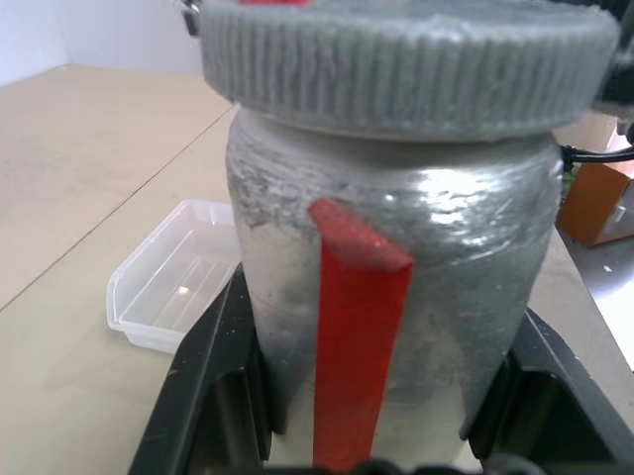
Distance of the silvery jar at (387, 298) from the lens (inches)? A rough figure will do. Use a full sentence. -> The camera depth at the silvery jar at (387, 298) is 2 inches.
pixel (199, 273) vs pixel (235, 332), which is further away
Use a full sentence. -> As for pixel (199, 273) and pixel (235, 332), the farther away is pixel (199, 273).
Determine whether pixel (299, 435) or pixel (591, 332) is closer to the camera. Use a full sentence. -> Of pixel (299, 435) and pixel (591, 332), nearest the camera position is pixel (299, 435).
What's the z-distance of pixel (588, 392) from the camera (inches)? A rough figure will do. Use a full sentence. -> Pixel (588, 392) appears at a camera distance of 2 inches.
what is distance of pixel (40, 191) to the camera
(Unit: inches) A rough figure will do. Use a full sentence. -> The image puts pixel (40, 191) at a depth of 15 inches.
What distance is pixel (85, 331) from the camera at (inches)? A rough figure will do. Use a full sentence. -> The camera is separated from pixel (85, 331) by 10 inches.
Find the distance between the silvery jar at (387, 298) and pixel (40, 191). (Unit: inches) A rough figure will do. Use a full sentence. -> Measured in 3D, the distance from the silvery jar at (387, 298) to pixel (40, 191) is 17 inches.
Distance of pixel (591, 332) relative to pixel (199, 273) (inches)? A rough figure will do. Use a full sentence. -> Measured point to point, pixel (199, 273) and pixel (591, 332) are 10 inches apart.
